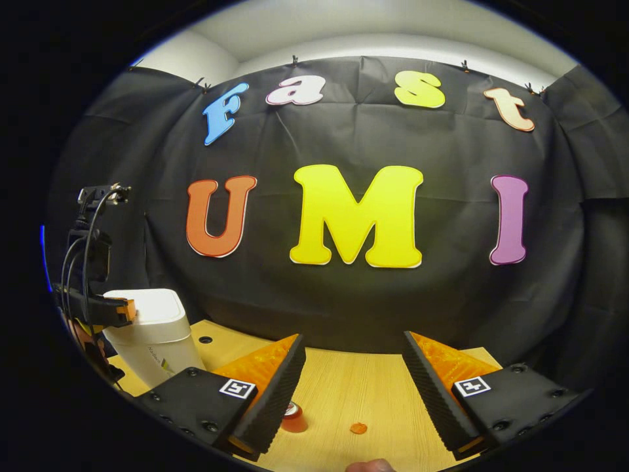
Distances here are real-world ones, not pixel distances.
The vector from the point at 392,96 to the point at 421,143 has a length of 269 mm.
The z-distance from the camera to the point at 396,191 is 519 mm.
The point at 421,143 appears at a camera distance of 524 mm.
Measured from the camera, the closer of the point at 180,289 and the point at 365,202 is the point at 365,202.
